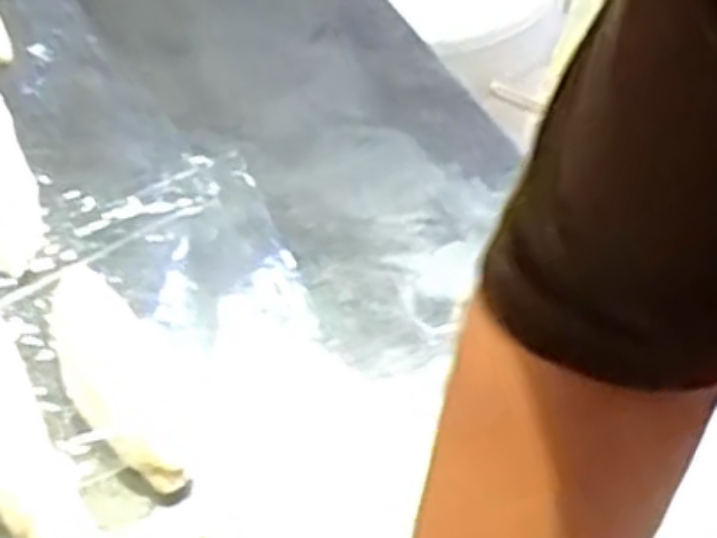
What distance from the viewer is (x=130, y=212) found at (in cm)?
62.9

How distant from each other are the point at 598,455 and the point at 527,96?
1.016 metres

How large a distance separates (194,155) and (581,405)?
1.210ft

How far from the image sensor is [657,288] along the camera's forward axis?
31.6 cm

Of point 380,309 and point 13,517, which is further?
point 380,309

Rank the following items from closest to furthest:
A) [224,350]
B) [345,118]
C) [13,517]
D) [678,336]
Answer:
[678,336] < [13,517] < [224,350] < [345,118]

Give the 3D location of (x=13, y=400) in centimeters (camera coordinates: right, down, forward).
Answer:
(-15.9, 6.1, 54.0)

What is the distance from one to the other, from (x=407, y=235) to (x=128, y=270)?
15.0 centimetres

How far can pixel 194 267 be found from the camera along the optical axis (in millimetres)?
608

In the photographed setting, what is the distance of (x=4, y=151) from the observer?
67.0 centimetres

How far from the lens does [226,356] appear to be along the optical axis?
0.583 metres

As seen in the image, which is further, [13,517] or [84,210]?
[84,210]

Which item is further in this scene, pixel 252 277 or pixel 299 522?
pixel 252 277

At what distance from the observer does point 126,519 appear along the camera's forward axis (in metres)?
0.525

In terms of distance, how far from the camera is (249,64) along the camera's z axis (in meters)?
0.735

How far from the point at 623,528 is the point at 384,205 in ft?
1.046

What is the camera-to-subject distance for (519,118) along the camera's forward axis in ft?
4.310

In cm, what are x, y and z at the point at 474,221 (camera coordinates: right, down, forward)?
(6.3, -2.6, 64.0)

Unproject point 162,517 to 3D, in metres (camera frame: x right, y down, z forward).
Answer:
(-0.089, 0.112, 0.531)

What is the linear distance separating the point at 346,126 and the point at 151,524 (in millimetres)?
267

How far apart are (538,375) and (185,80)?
444 millimetres

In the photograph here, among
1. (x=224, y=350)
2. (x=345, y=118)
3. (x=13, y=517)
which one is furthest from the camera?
(x=345, y=118)

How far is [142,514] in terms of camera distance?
529 millimetres
